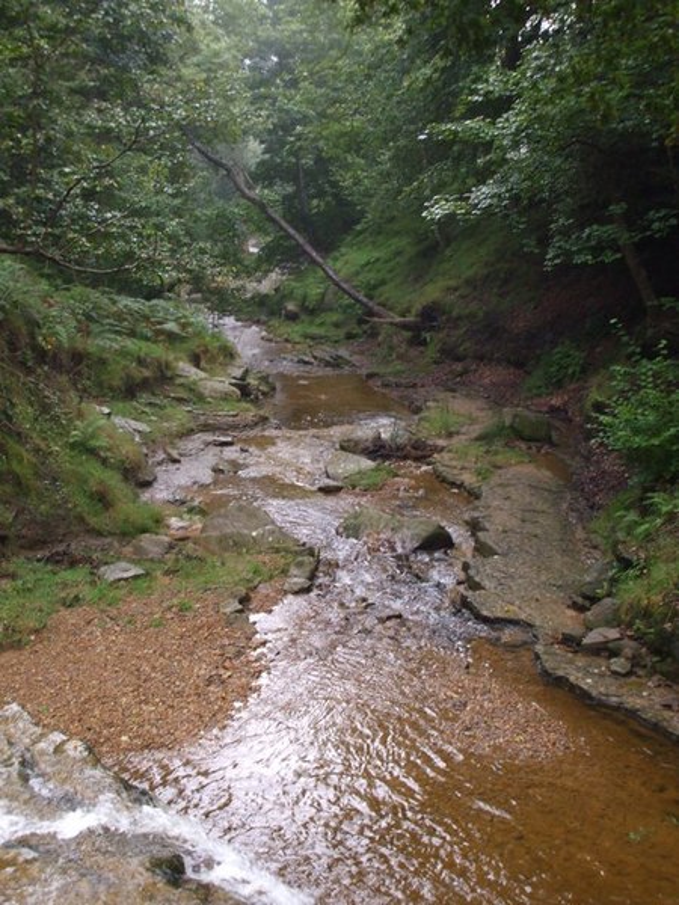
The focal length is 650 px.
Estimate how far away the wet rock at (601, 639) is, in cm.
585.2
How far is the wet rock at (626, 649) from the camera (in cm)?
564.3
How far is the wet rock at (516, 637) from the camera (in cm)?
630.1
